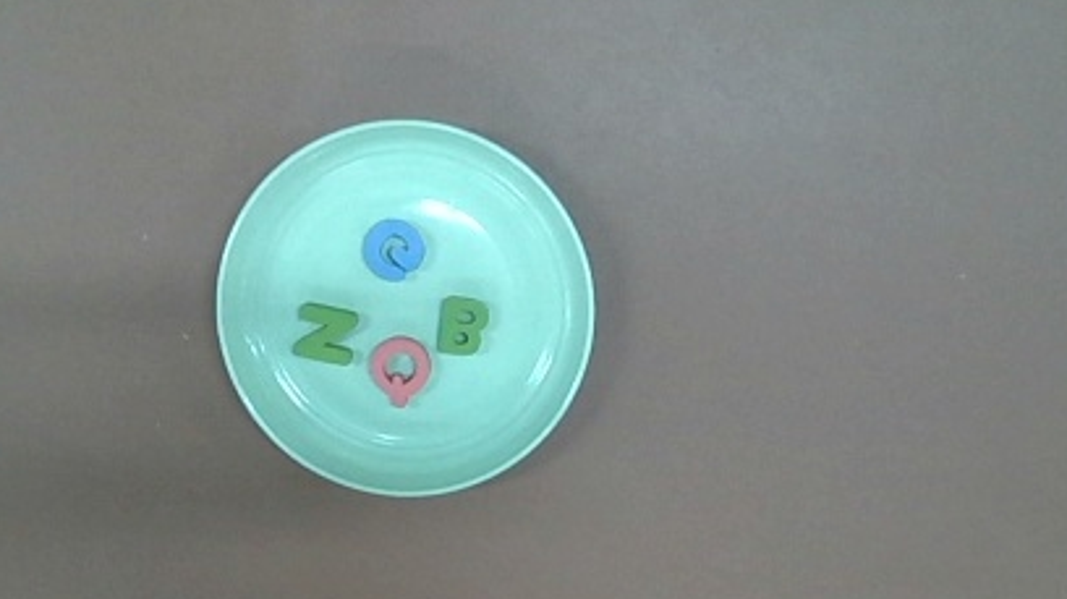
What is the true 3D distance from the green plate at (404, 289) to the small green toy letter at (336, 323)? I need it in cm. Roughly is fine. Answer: roughly 4 cm
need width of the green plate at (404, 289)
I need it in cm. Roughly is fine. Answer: roughly 20 cm
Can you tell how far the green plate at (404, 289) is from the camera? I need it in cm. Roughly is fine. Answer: roughly 55 cm
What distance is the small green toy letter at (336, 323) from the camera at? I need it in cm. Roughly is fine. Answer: roughly 55 cm
